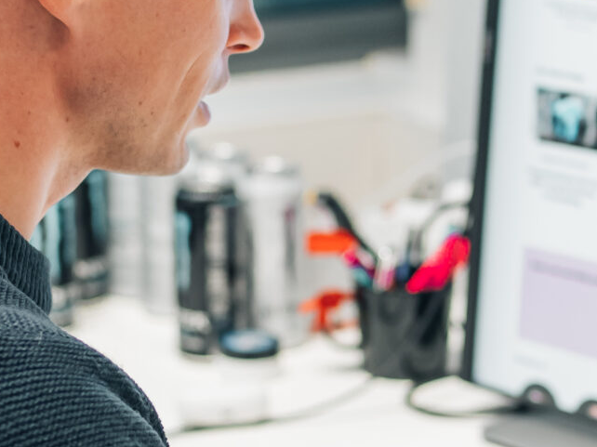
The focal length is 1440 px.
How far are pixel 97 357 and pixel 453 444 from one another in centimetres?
74

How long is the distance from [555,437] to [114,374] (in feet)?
2.48

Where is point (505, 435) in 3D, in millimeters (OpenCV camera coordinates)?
(204, 208, 1445)

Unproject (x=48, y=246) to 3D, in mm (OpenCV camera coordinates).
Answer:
(-298, 27, 1727)

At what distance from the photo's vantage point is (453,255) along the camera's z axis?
1.60 meters

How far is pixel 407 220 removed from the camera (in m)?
1.73

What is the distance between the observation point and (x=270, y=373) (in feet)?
5.30

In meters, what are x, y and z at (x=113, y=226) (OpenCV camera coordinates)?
(-0.23, 0.00, 1.83)

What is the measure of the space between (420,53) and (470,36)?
2.38ft

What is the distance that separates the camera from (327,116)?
8.31ft

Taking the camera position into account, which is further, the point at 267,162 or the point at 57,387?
the point at 267,162

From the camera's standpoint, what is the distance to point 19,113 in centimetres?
86

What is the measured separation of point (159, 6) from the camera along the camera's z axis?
34.3 inches

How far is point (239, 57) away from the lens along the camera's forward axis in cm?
254

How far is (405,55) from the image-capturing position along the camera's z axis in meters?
2.69

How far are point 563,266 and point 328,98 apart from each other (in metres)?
1.24

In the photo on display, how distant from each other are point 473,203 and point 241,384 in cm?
31

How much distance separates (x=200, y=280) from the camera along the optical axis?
1649 millimetres

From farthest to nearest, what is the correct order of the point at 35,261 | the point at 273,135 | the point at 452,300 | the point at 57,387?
the point at 273,135 > the point at 452,300 > the point at 35,261 > the point at 57,387

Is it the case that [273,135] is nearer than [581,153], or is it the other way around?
[581,153]

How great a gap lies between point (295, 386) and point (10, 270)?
79 cm

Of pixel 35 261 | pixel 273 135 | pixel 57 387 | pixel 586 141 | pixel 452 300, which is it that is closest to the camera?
pixel 57 387

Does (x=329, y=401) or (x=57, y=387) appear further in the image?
(x=329, y=401)
